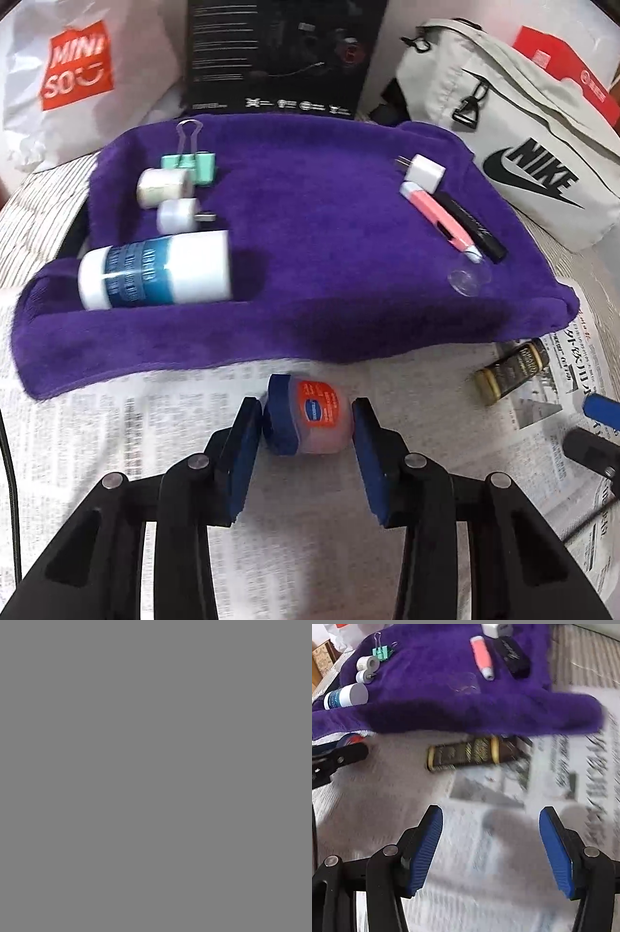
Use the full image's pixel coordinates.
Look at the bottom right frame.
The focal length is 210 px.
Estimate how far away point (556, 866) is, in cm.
8.1
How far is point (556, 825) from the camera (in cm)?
9.4
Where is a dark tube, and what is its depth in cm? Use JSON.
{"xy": [470, 751], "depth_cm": 16.7}
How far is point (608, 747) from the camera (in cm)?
14.9
